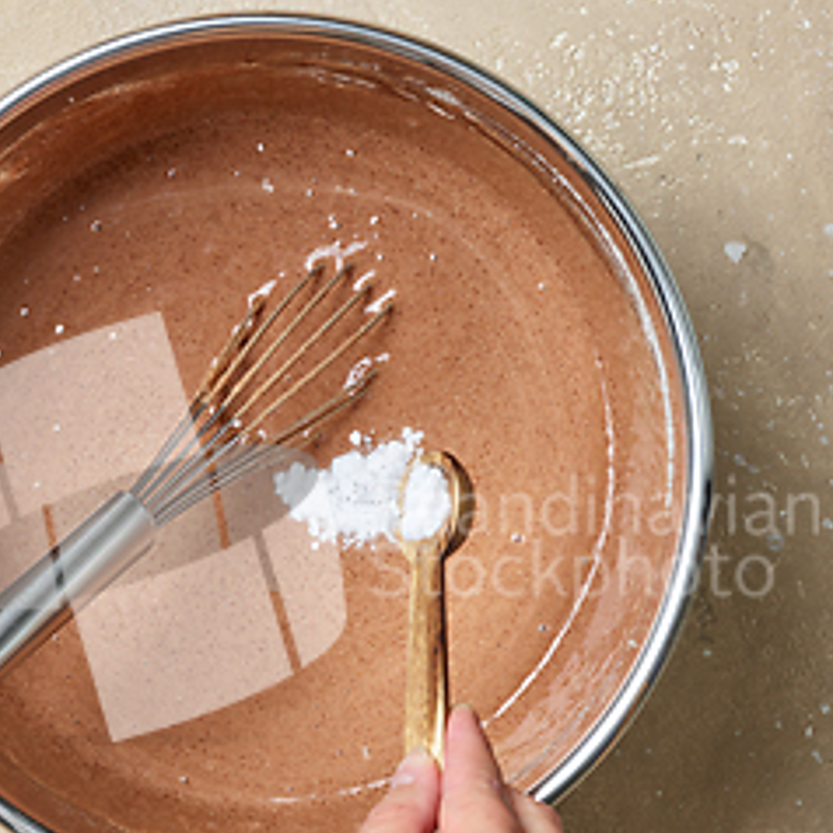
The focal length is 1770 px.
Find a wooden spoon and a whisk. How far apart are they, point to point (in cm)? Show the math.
Wooden spoon: at (432, 603), depth ≈ 51.2 cm
Whisk: at (162, 495), depth ≈ 54.5 cm
Offset across the image ≈ 8.7 cm
Depth offset = 54.5 - 51.2 = 3.3 cm
Total distance = sqrt(offset across the image^2 + depth offset^2) = sqrt(8.7^2 + 3.3^2) = 9.3 cm
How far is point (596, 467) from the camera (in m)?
0.55
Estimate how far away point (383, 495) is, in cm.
54.5
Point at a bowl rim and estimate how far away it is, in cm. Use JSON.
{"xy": [407, 54], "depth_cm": 50.8}
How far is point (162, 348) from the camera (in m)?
0.55
